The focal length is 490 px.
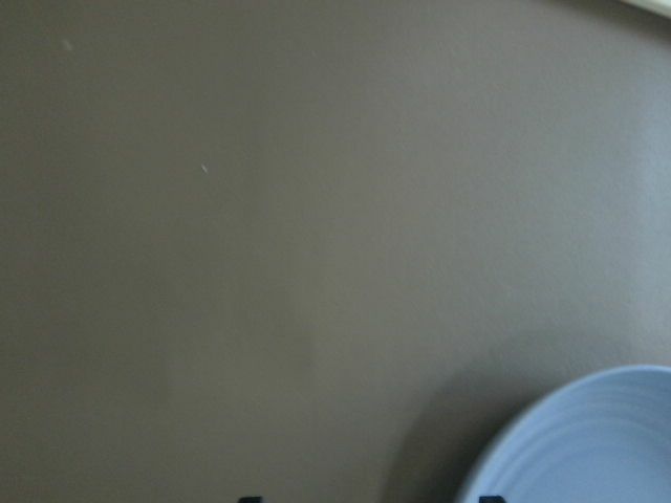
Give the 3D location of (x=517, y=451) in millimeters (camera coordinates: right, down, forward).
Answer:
(85, 93, 229)

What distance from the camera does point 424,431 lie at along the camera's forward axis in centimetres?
23.4

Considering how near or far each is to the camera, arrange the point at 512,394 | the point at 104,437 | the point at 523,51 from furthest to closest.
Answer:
1. the point at 523,51
2. the point at 512,394
3. the point at 104,437

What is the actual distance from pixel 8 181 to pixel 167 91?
0.075 meters

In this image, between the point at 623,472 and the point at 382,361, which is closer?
the point at 382,361

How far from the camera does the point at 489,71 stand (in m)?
0.261

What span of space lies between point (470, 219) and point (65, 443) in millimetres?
209

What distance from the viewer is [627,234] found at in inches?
10.78

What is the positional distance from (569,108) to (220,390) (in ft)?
0.776

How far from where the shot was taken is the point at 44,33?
207mm

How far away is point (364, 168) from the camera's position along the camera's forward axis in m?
0.238

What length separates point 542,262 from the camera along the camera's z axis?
259 mm

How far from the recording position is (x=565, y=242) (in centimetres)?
26.3

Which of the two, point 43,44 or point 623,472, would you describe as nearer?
point 43,44

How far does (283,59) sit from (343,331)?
0.435ft

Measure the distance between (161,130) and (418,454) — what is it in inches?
7.50

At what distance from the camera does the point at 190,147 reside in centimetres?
21.8

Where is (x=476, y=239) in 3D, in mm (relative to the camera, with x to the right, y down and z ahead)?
(72, -8, 250)

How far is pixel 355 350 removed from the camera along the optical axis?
22.9 cm

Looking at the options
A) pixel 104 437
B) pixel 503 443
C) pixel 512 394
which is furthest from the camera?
pixel 512 394

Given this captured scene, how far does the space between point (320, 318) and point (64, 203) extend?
4.72 inches

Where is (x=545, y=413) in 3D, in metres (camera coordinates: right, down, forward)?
(0.099, 0.075, 0.229)

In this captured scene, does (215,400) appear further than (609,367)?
No
